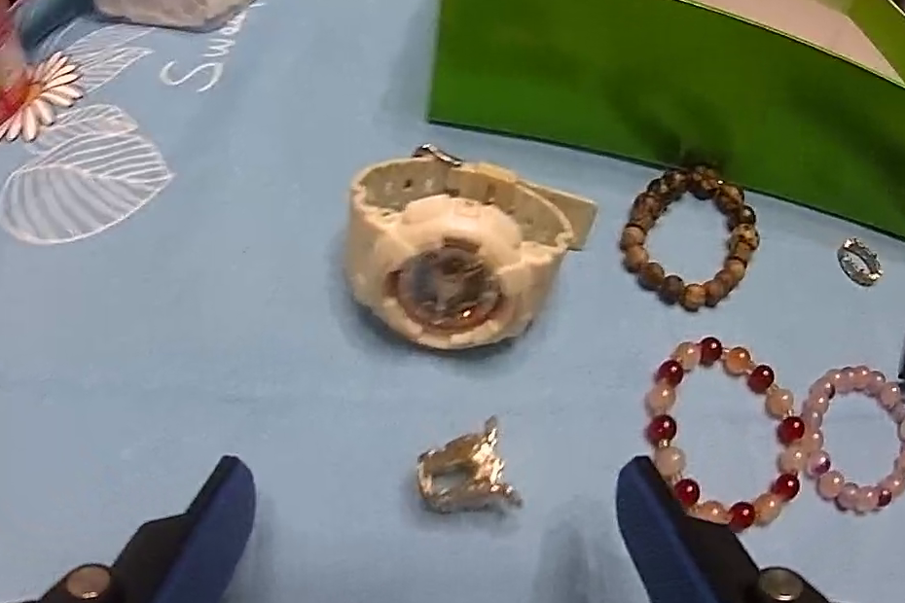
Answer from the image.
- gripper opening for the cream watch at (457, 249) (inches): 2.2
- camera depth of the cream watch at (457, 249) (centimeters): 14.1
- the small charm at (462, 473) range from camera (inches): 5.5
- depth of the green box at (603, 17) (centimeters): 18.2
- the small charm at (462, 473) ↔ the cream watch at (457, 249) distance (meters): 0.054
